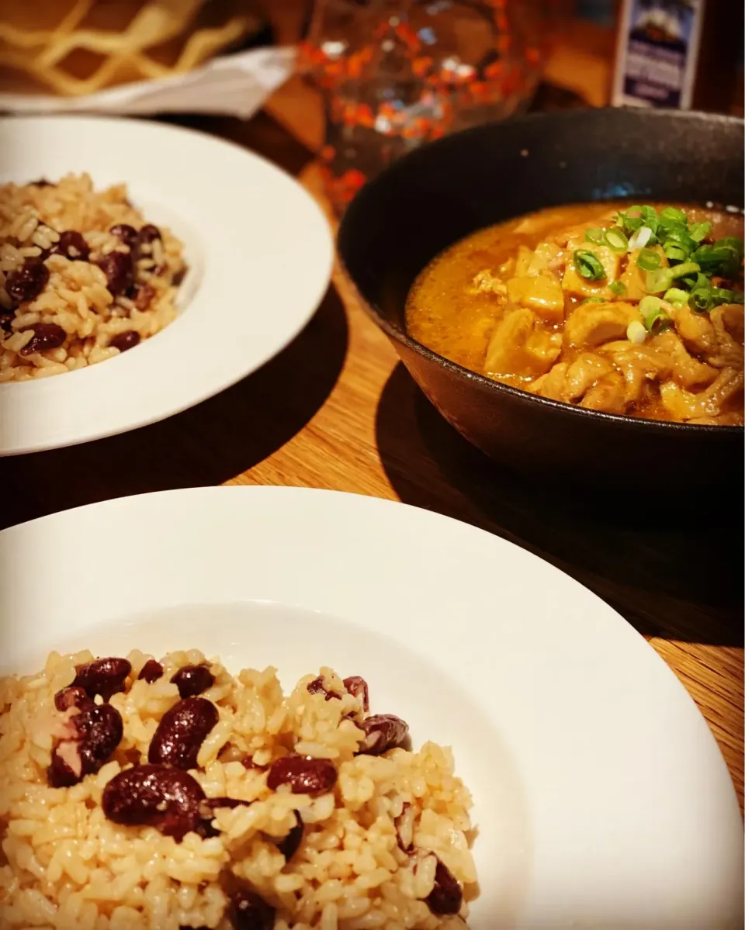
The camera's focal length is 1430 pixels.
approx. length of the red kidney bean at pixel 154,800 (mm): 18
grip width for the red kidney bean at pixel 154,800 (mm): 11
